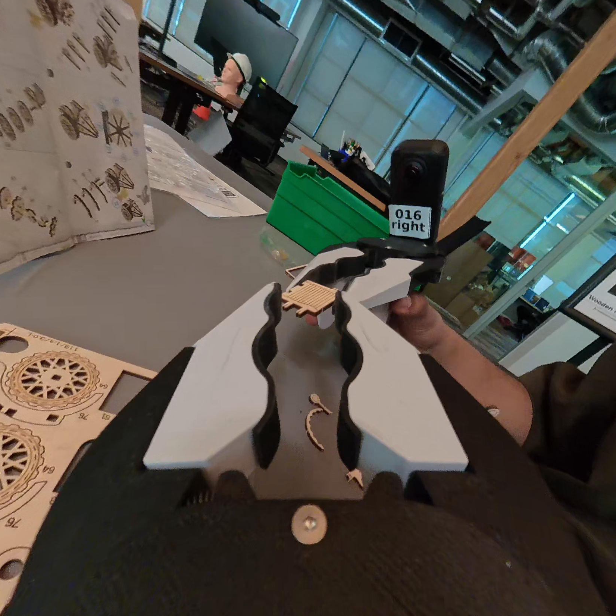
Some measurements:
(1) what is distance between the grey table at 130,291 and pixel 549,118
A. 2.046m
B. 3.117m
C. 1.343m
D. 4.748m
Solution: B. 3.117m
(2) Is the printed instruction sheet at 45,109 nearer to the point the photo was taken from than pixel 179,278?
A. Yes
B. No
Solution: A. Yes
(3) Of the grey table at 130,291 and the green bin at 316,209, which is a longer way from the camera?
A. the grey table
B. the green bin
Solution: B. the green bin
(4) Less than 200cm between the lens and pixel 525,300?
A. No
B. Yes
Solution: A. No
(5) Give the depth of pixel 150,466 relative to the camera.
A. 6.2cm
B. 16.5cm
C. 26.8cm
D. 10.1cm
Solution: A. 6.2cm
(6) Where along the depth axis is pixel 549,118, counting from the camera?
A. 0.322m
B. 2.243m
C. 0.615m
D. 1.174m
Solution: B. 2.243m
